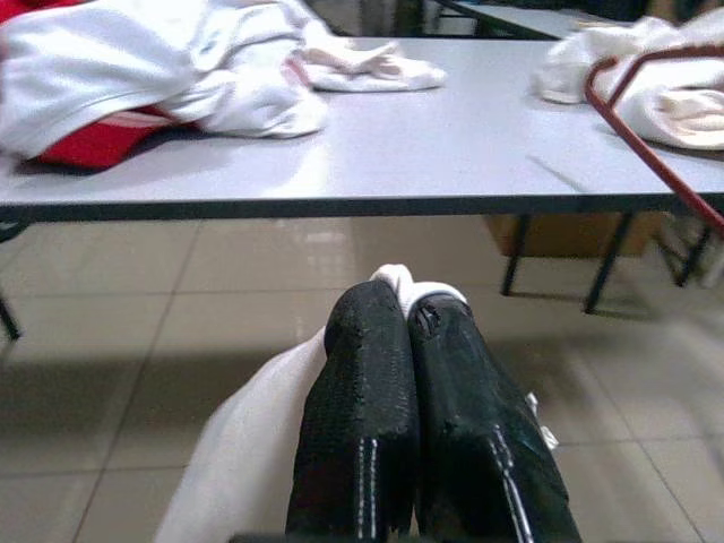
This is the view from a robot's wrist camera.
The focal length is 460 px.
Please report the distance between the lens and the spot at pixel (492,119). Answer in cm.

roughly 51.3 cm

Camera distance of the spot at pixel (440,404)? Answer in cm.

roughly 6.1 cm

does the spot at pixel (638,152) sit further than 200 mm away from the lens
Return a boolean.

true

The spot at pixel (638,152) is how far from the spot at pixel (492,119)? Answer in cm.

roughly 15.0 cm

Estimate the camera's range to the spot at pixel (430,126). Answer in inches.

roughly 19.1 in

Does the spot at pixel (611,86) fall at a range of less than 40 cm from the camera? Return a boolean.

false

